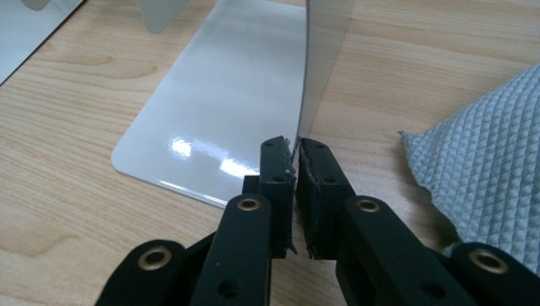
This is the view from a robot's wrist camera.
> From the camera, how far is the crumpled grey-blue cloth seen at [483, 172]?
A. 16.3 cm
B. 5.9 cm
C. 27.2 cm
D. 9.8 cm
D
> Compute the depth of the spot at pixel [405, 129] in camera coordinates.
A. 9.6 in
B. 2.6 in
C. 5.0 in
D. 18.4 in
C
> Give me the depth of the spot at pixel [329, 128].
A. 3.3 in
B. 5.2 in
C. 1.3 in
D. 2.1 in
B
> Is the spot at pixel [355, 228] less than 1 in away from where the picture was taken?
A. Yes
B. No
B
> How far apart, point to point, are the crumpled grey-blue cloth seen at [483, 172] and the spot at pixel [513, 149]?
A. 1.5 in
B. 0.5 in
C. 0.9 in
B
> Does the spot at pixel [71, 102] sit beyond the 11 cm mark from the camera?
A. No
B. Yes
B
